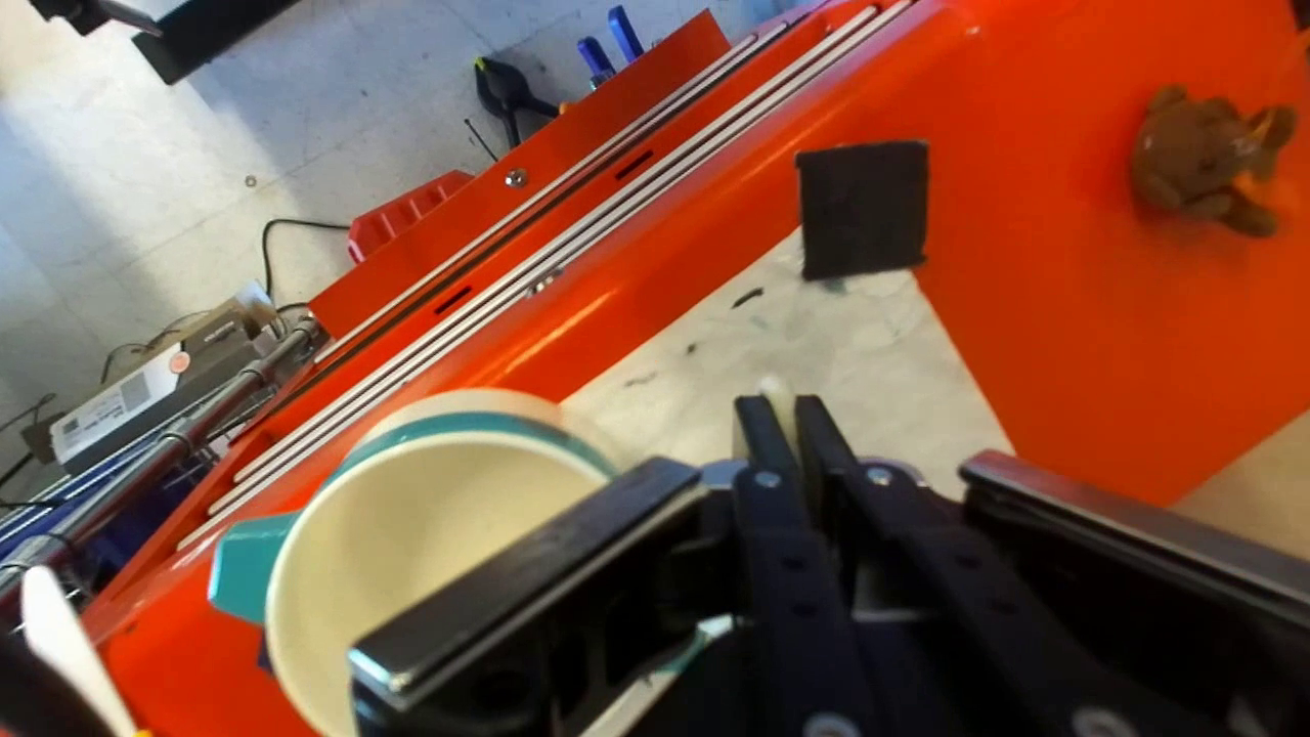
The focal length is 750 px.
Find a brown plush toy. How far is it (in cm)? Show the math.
Pixel: (1207, 159)
Edges: (1199, 219), (1222, 97)
Size in the image = sqrt((1222 - 1199)^2 + (219 - 97)^2) = 124 px
Physical size: about 4.5 cm
Distance = focal length * physical size / size in the image = 750 * 4.5 / 124 = 27.2 cm
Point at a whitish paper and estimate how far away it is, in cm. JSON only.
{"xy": [861, 347], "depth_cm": 29.6}
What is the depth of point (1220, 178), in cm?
26.7
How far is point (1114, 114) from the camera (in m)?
0.280
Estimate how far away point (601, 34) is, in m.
1.162
